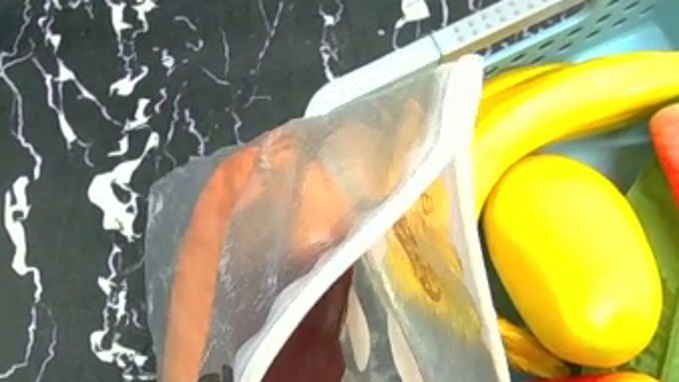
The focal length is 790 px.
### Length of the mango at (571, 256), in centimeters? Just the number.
9.8

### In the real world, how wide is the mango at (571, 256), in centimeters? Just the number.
5.9

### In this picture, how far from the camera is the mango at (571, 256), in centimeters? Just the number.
31.2

